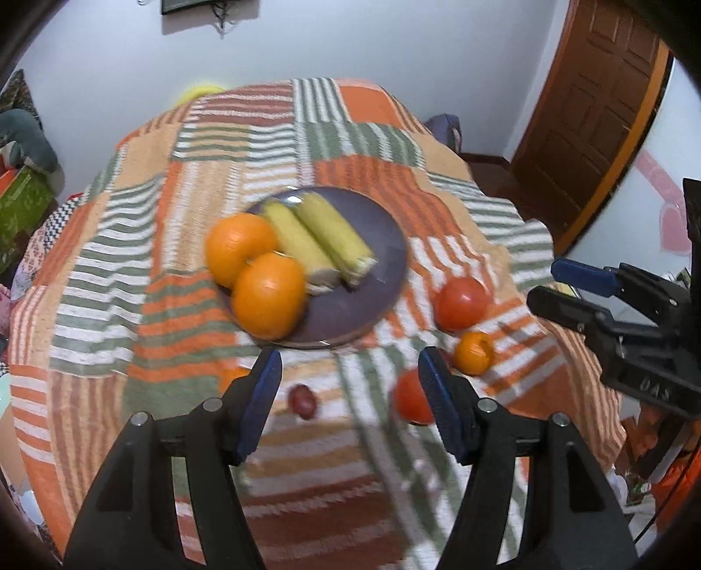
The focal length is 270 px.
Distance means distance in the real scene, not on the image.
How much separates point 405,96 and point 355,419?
60.73 inches

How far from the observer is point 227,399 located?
0.252 ft

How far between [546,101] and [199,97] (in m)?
2.121

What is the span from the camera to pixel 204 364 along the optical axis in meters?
0.191

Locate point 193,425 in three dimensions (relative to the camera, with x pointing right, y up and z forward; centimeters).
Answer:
(-4.6, -4.2, 6.1)

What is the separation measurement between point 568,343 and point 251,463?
0.330m

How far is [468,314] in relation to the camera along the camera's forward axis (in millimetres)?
209

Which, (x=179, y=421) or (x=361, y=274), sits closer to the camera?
(x=179, y=421)

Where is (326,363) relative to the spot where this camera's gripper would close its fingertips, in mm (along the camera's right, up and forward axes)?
(-19, -27, 72)

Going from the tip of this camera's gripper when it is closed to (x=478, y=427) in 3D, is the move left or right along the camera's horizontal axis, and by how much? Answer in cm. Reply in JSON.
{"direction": "right", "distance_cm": 3.9}

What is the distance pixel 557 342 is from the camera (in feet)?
0.743

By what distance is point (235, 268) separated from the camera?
0.199 m

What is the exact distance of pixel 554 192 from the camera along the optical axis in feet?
4.826

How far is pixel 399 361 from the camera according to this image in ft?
0.677

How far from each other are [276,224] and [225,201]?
117 millimetres

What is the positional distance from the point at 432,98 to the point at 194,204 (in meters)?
1.519

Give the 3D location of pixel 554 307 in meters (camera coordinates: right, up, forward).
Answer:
(0.112, -0.013, 0.118)

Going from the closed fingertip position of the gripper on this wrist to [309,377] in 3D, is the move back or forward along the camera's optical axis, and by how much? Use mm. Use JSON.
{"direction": "forward", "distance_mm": 64}

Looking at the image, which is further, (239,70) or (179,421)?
(239,70)

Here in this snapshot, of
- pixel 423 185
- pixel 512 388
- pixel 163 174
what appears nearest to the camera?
pixel 512 388

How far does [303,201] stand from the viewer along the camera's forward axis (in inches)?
10.37

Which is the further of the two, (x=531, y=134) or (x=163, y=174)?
(x=531, y=134)

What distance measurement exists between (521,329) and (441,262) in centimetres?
11.5

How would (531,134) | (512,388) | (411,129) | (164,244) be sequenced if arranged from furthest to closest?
(531,134) > (411,129) > (164,244) > (512,388)

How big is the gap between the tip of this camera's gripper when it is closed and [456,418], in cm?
6.9

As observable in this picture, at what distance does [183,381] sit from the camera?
7.16 inches

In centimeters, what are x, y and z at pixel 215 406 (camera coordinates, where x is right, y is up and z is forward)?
(-4.3, -3.9, 7.1)
